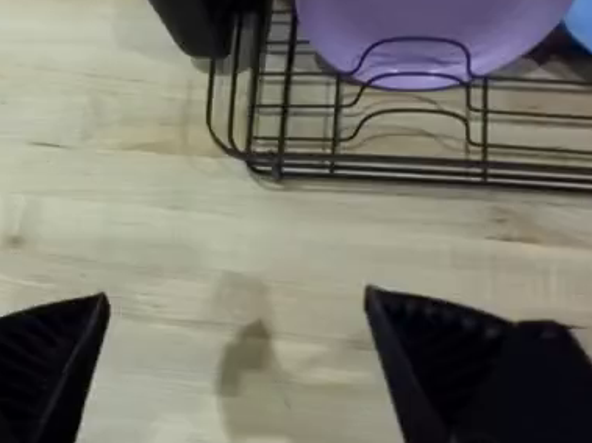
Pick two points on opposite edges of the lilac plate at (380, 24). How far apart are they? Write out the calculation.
Physical span ≈ 16.3 cm
Opposite edges: (305, 35), (545, 35)
Apparent span = 545 − 305 = 240 px
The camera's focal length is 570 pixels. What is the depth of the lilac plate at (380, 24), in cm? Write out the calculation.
Distance from the camera = focal length × physical span ÷ apparent span = 570 × 16.3 ÷ 240 = 38.7 cm
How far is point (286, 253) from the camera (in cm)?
43.8
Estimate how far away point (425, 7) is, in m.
0.395
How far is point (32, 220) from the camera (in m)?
0.468
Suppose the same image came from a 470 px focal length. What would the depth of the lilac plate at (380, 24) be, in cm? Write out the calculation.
Distance from the camera = focal length × physical span ÷ apparent span = 470 × 16.3 ÷ 240 = 31.9 cm
